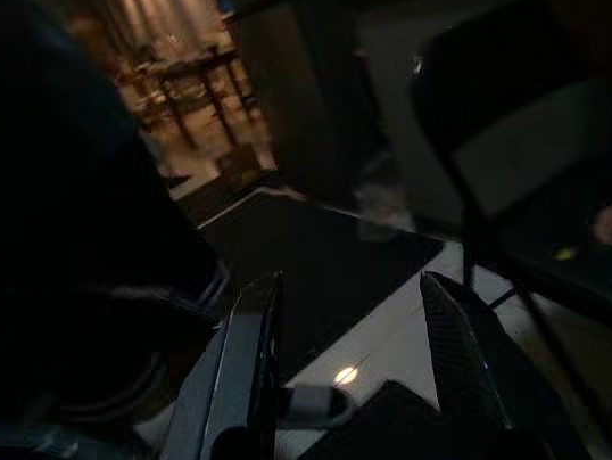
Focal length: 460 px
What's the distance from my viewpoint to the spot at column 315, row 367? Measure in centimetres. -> 113.9 centimetres
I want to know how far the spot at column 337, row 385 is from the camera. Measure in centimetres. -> 106.7 centimetres
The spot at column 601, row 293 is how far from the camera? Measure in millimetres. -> 577 millimetres
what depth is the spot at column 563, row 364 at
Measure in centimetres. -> 65.3 centimetres
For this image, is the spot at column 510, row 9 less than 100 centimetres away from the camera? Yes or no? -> Yes
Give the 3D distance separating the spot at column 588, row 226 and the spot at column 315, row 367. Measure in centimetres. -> 69.0 centimetres
